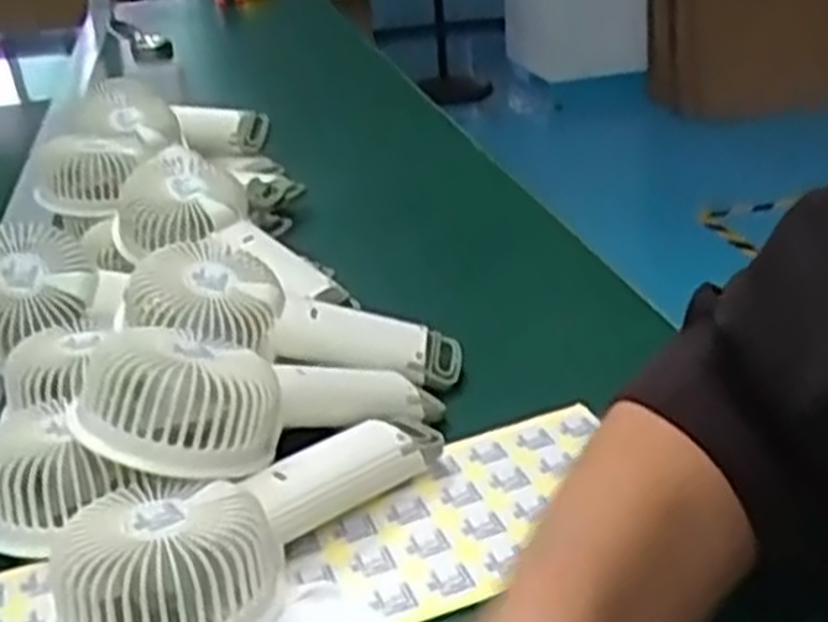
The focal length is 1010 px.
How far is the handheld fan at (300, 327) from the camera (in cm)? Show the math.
Edges: (130, 276), (460, 346)
Physical span ~ 18.9 cm
Span in the image = sqrt((460 - 130)**2 + (346 - 276)**2) = 337 px
Distance from the camera = focal length * physical span / span in the image = 1010 * 18.9 / 337 = 56.6 cm
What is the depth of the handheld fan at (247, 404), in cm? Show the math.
Edges: (105, 335), (397, 418)
Physical span ~ 14.5 cm
Span in the image = sqrt((397 - 105)**2 + (418 - 335)**2) = 304 px
Distance from the camera = focal length * physical span / span in the image = 1010 * 14.5 / 304 = 48.2 cm
